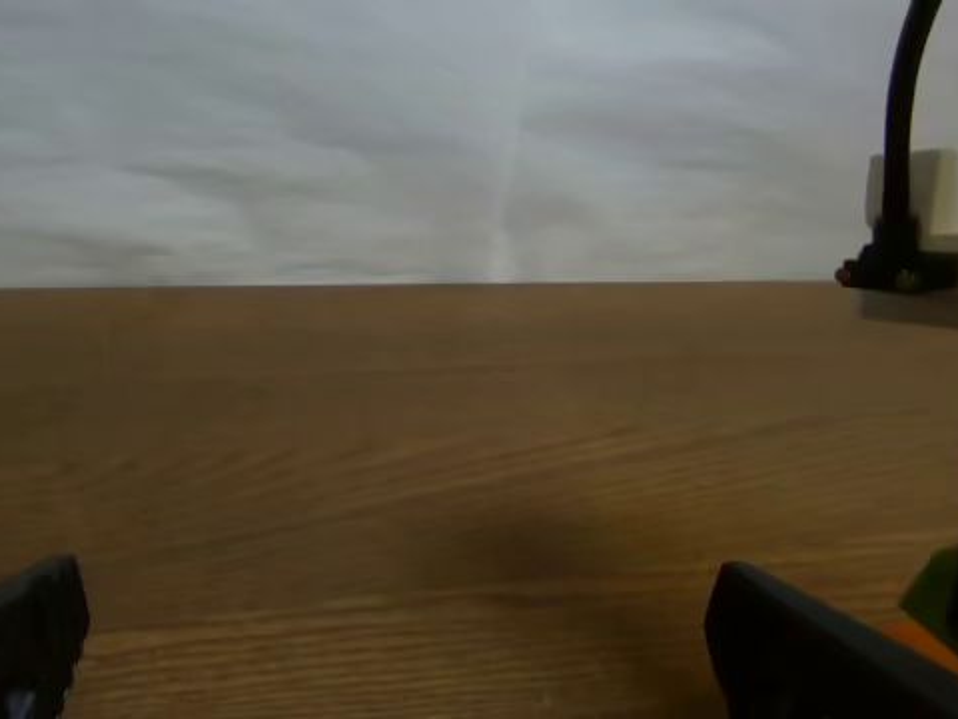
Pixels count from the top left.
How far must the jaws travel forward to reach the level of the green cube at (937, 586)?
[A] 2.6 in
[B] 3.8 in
B
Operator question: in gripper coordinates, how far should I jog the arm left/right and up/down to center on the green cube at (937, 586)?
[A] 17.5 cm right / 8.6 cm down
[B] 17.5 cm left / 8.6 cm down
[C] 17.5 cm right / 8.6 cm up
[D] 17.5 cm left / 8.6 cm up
A
